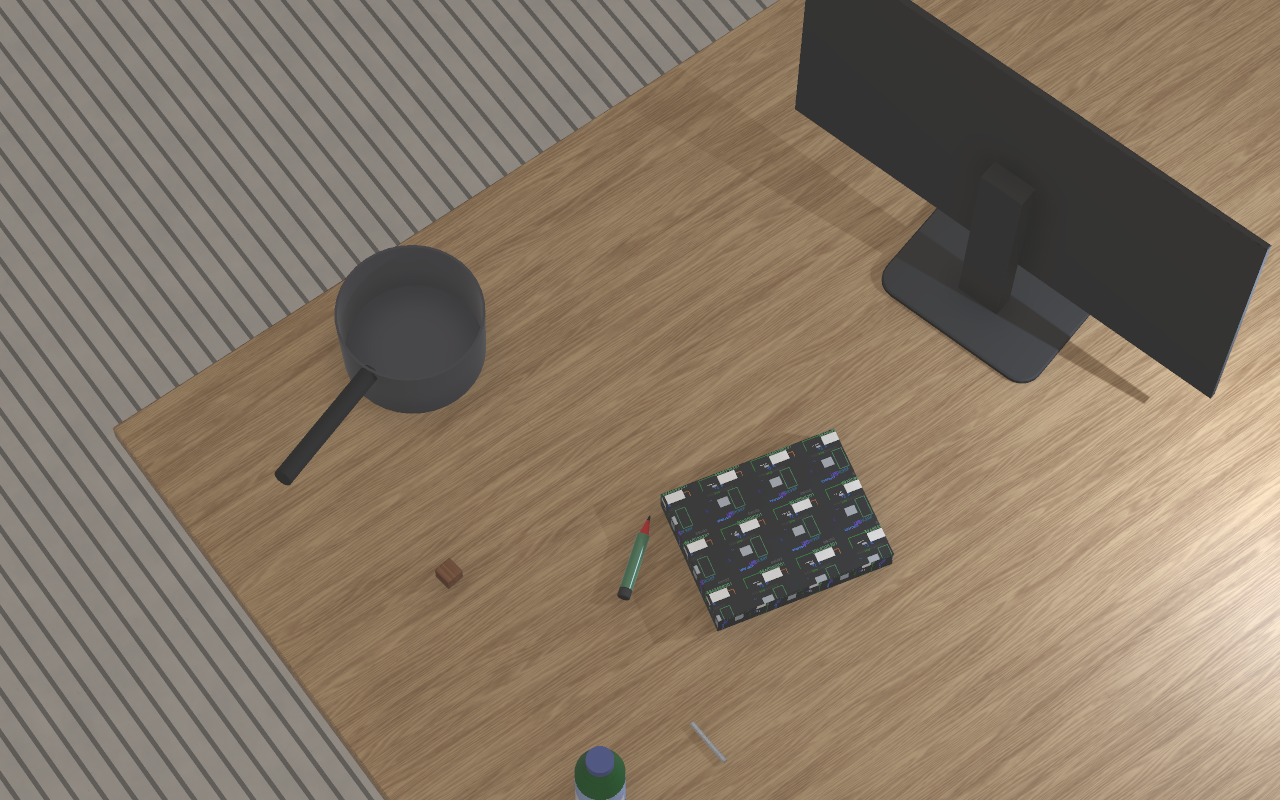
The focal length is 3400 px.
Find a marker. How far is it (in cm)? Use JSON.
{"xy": [634, 562], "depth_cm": 378.3}
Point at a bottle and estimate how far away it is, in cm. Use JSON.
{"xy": [600, 775], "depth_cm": 356.2}
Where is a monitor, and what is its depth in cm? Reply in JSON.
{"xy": [1022, 202], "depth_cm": 367.5}
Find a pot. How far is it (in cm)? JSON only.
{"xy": [402, 339], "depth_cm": 390.7}
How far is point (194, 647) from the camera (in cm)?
460.2
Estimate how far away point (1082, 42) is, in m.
4.082
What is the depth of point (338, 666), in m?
3.745
